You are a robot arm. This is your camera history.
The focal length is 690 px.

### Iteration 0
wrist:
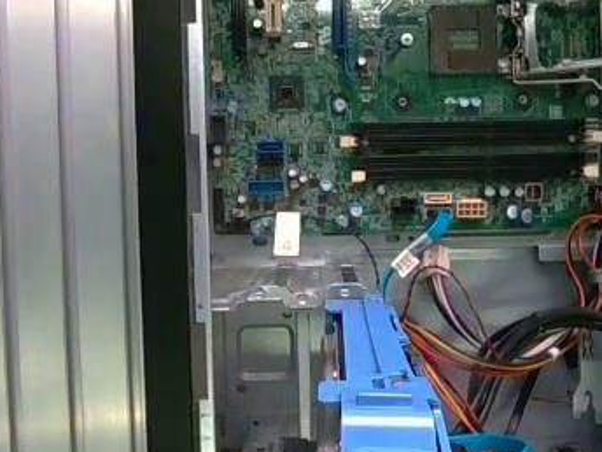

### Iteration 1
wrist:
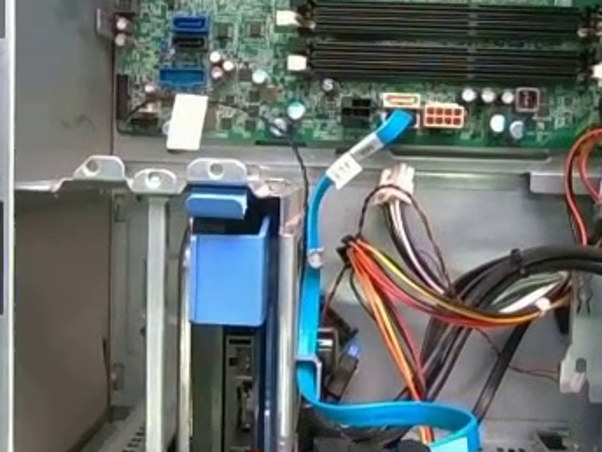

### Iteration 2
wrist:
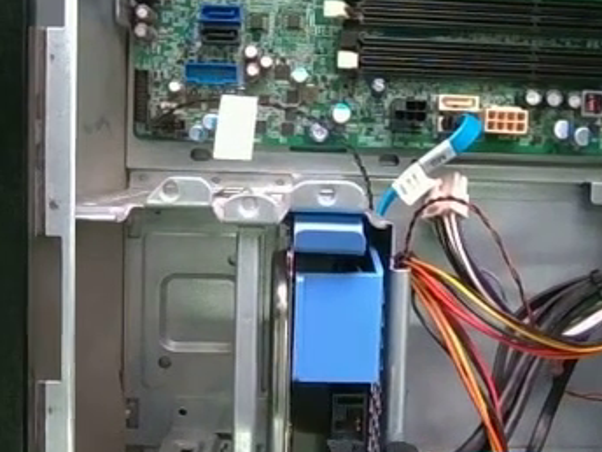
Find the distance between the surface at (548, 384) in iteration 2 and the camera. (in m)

0.323

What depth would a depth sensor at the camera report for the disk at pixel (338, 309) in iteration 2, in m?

0.163

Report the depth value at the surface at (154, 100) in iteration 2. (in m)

0.294

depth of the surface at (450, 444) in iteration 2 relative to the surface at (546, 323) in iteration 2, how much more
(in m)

0.061

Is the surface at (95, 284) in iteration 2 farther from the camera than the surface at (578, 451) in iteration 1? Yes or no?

no

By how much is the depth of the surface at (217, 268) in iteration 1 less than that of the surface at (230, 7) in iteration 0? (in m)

0.221

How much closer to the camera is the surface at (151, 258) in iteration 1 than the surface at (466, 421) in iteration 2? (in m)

0.120

